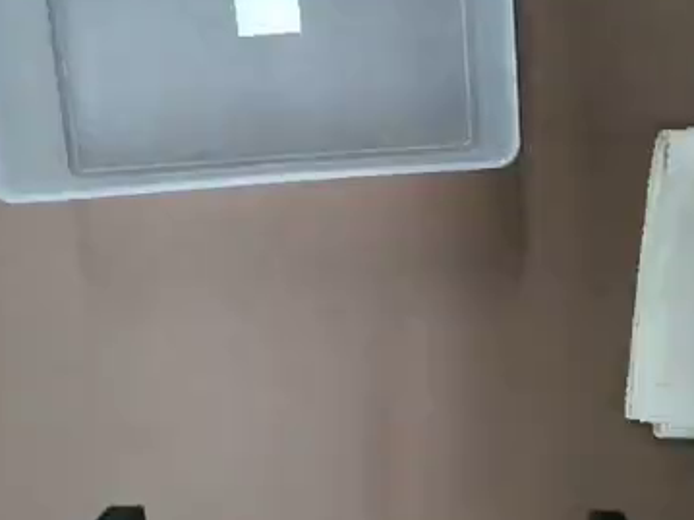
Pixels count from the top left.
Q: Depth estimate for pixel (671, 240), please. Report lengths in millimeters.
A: About 554 millimeters
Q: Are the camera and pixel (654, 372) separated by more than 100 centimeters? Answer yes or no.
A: No
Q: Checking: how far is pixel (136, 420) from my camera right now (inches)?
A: About 23.3 inches
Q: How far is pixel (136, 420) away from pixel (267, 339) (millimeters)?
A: About 121 millimeters
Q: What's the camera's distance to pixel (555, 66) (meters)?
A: About 0.550 meters
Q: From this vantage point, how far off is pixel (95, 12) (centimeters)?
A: About 55.4 centimeters
